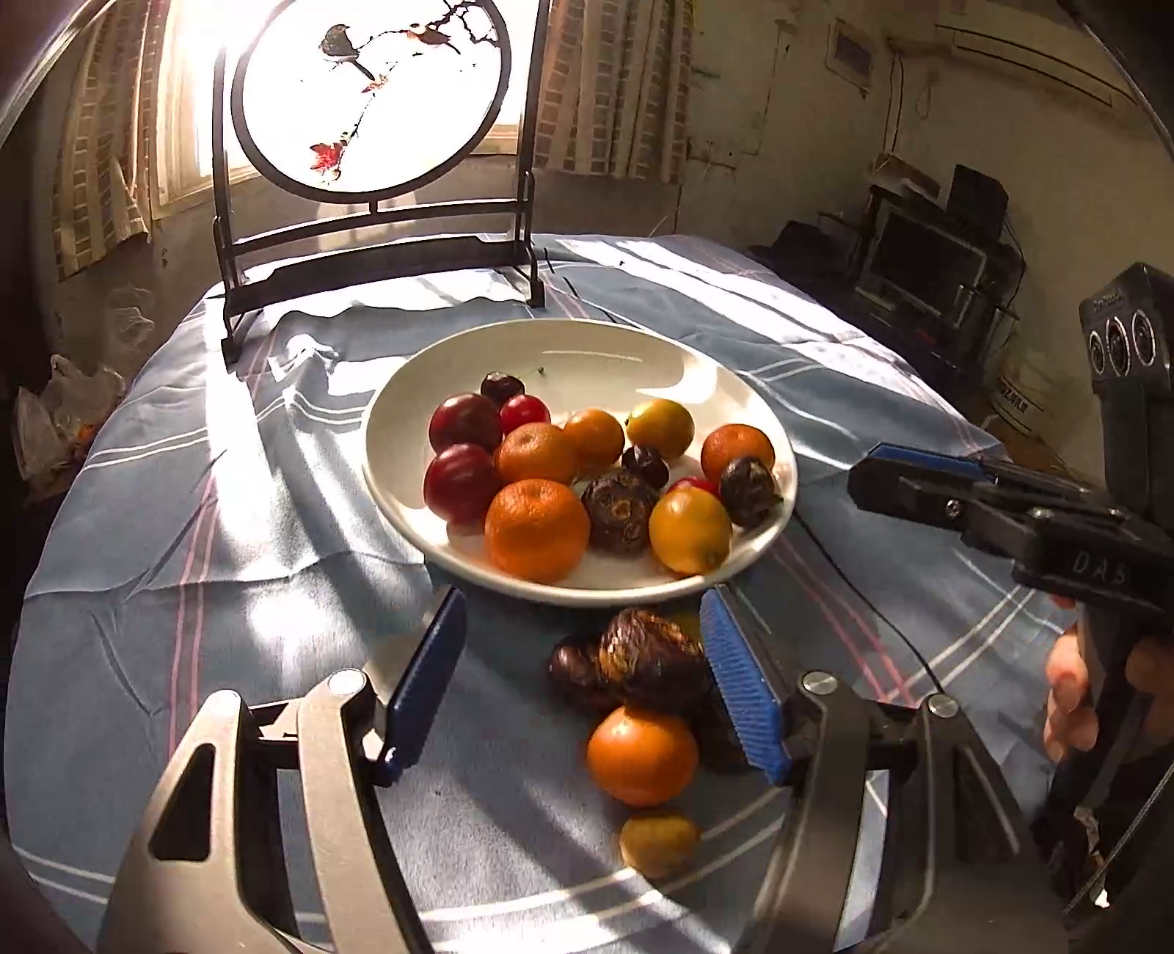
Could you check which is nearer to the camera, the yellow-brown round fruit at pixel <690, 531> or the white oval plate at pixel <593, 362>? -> The yellow-brown round fruit
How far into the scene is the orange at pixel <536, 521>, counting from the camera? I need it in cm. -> 18.6 cm
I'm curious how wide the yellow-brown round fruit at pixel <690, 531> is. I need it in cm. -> 3.6 cm
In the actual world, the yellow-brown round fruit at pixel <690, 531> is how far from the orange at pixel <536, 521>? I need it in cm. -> 6.5 cm
